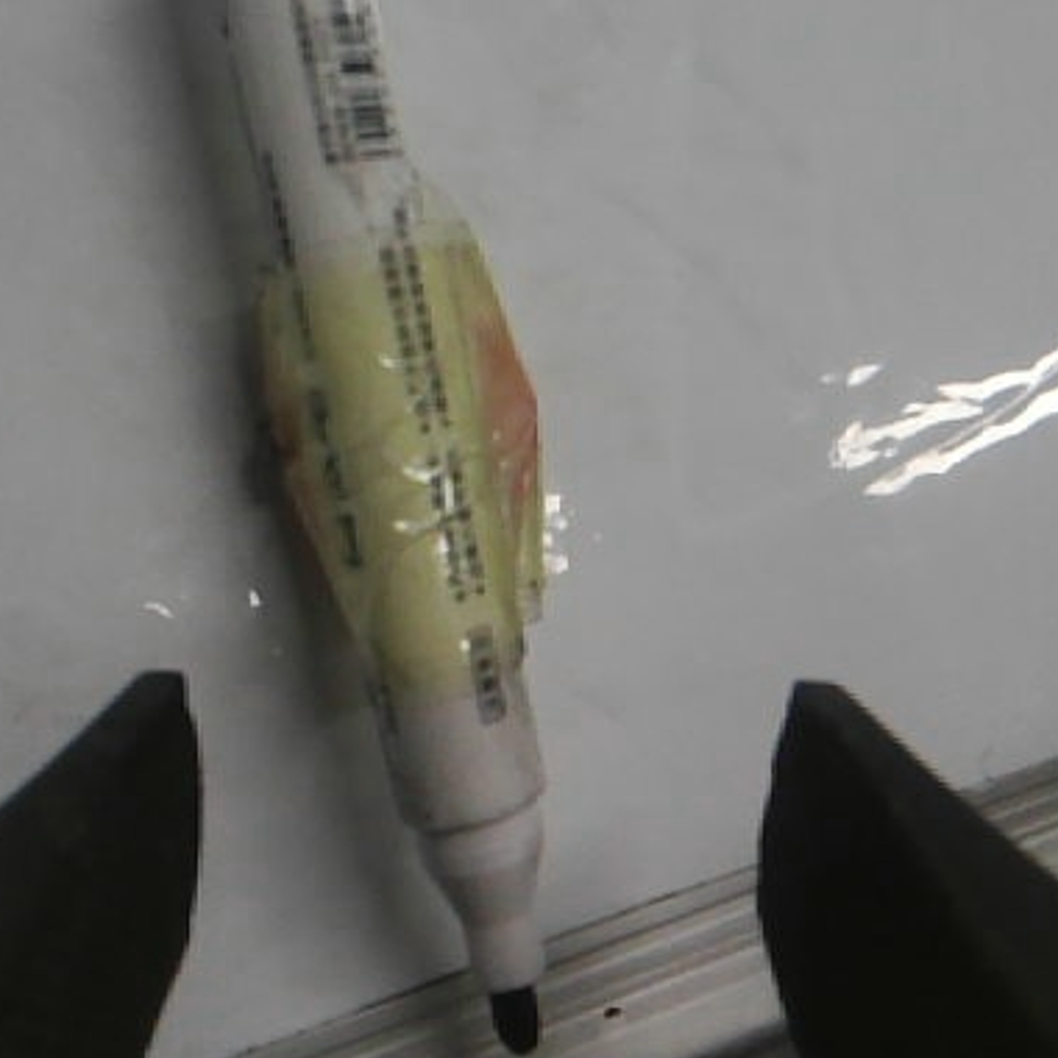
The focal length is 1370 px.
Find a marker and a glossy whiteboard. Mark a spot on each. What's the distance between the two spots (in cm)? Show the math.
Marker: at (396, 385), depth ≈ 13.4 cm
Glossy whiteboard: at (903, 132), depth ≈ 18.7 cm
Difference in the image plane ≈ 7.4 cm
Depth difference = 18.7 − 13.4 = 5.3 cm
Total distance = √(difference in the image plane² + depth difference²) = √(7.4² + 5.3²) = 9.1 cm
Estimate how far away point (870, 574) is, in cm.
18.4
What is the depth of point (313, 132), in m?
0.131
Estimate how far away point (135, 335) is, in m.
0.150
